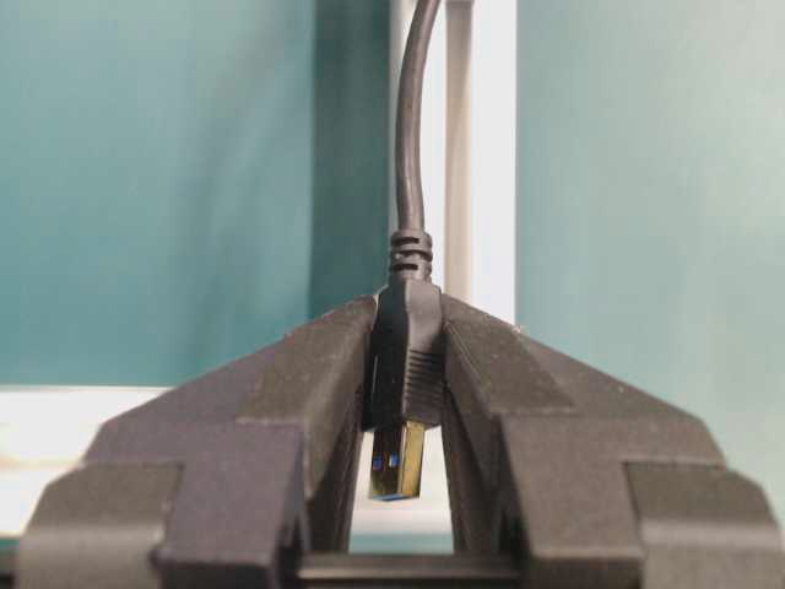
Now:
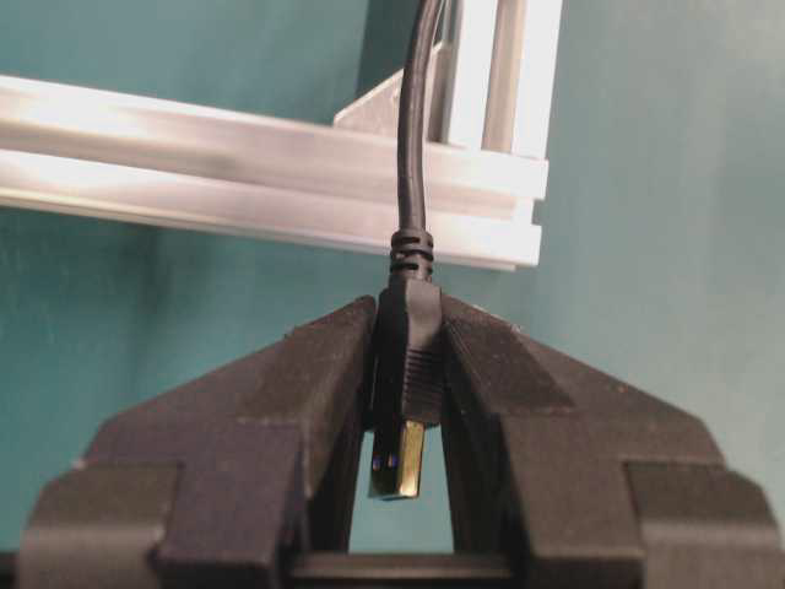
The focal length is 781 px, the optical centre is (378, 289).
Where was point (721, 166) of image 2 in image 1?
[717, 352]
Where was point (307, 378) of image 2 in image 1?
on the gripper
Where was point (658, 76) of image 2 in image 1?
[637, 264]
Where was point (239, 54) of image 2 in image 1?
[181, 307]
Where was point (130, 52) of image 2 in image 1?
[66, 321]
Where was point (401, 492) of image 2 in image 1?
moved
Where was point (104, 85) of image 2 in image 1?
[43, 359]
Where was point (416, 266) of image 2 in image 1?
on the gripper
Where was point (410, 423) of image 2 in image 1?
moved
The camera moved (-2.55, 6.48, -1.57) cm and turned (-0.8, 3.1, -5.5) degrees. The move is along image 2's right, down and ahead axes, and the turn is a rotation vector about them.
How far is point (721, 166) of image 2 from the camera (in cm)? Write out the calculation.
Same point in image 1: (717, 352)
Lens distortion: small
With the camera's turn undone = (717, 352) rotated by (0.8, -3.1, 5.5) degrees = (661, 369)
Parallax in y = 369 - 166 = 203 px
Pixels from centre = 369 - 289 = 80 px
Depth = (focal length * move down - pixels from centre * move ahead) / parallax = (781 * 6.48 - 80 * (-1.57)) / 203 = (5060.88 - (-125.6)) / 203 = 5186.48 / 203 = 25.5 cm
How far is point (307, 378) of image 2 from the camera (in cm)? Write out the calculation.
Same point in image 1: it moves with the camera, so can't triangulate
Estimated depth: about 9.6 cm
